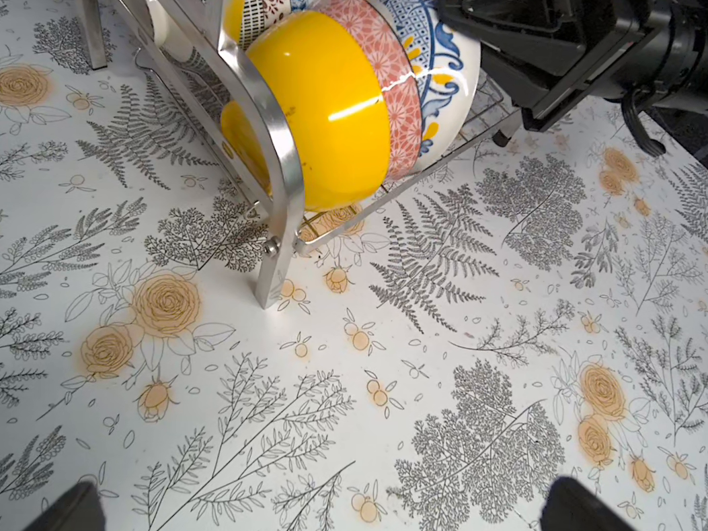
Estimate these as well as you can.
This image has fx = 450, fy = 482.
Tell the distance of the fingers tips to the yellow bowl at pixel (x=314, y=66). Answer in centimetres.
19.0
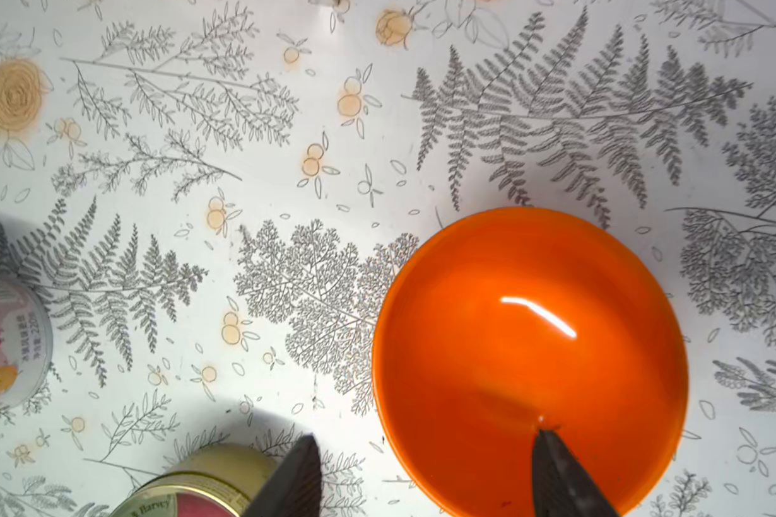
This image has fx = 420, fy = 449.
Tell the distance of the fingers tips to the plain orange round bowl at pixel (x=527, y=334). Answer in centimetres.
11.0
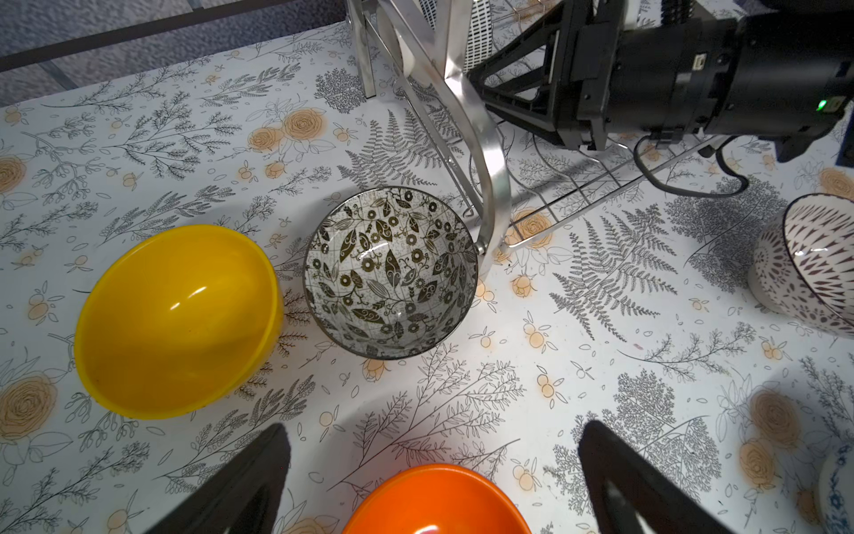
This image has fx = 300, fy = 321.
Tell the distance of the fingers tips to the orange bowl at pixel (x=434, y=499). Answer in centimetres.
12.3
